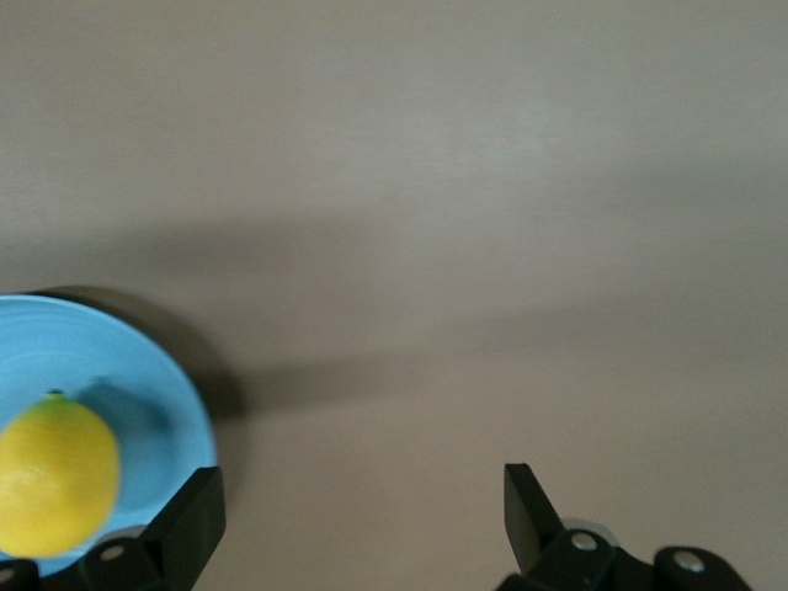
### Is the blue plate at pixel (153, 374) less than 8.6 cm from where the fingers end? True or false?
False.

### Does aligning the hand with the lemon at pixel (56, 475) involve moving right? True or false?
False.

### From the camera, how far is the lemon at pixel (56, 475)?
Around 24.7 cm.

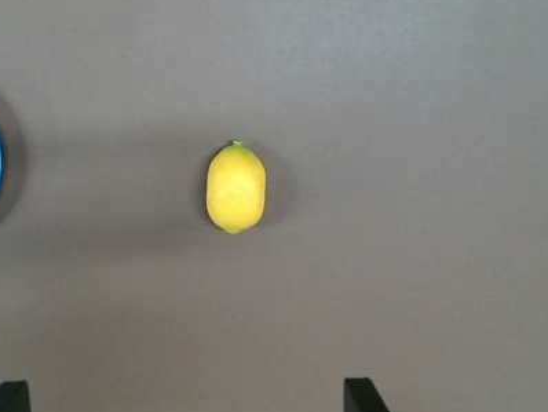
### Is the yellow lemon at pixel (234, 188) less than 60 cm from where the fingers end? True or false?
True.

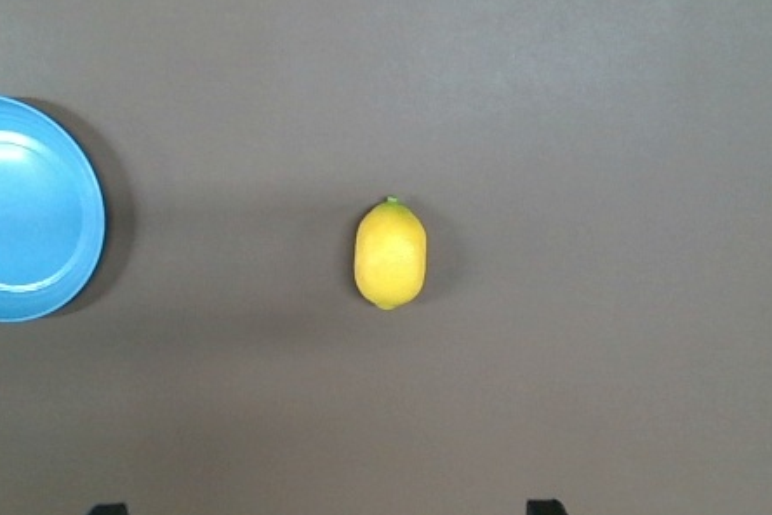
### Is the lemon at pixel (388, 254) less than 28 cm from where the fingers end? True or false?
False.

